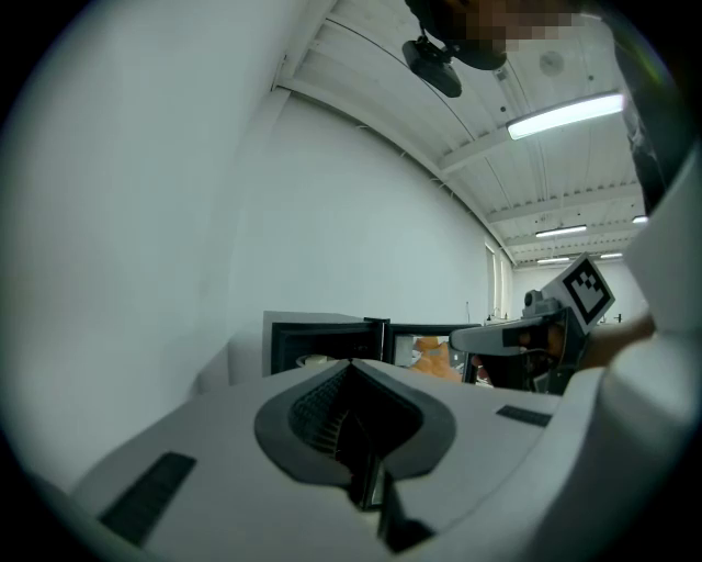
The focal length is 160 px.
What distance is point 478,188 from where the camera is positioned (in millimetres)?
2171

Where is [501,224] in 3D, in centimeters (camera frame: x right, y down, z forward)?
(341.4, -127.1, 289.8)

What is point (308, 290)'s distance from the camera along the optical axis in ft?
3.222

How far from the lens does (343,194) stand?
119.3 cm

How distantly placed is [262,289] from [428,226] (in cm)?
179.4

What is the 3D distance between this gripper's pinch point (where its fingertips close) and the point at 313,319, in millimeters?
435

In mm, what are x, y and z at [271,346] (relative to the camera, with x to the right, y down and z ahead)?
(-211, 174, 394)

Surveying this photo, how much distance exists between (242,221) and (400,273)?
1.253 metres

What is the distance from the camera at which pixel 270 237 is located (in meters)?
0.885

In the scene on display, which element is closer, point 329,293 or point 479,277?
point 329,293

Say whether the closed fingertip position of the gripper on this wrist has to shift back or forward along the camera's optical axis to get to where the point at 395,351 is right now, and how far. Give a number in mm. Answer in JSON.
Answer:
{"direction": "forward", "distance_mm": 437}

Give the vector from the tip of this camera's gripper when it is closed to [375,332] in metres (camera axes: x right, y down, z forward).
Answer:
(0.080, 0.136, 0.475)

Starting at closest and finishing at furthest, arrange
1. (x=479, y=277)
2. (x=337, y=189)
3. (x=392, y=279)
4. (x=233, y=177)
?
(x=233, y=177)
(x=337, y=189)
(x=392, y=279)
(x=479, y=277)

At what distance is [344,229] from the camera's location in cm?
116.8

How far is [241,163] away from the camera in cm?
79.0

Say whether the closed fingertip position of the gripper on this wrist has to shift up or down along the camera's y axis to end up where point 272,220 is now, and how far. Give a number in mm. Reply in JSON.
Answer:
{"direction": "up", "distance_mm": 412}

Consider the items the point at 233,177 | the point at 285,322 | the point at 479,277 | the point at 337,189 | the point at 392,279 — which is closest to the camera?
the point at 285,322

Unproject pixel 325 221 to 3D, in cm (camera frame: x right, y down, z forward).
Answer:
(-18.1, -40.5, 109.0)

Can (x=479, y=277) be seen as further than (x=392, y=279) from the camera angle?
Yes

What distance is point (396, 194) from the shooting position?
1533 mm

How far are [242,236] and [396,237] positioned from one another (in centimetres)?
121.0

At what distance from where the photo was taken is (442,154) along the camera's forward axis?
1.732m

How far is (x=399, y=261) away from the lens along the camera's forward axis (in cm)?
144.5

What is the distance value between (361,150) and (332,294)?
1380mm

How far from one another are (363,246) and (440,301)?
1172 mm

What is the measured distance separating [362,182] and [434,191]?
4.352ft
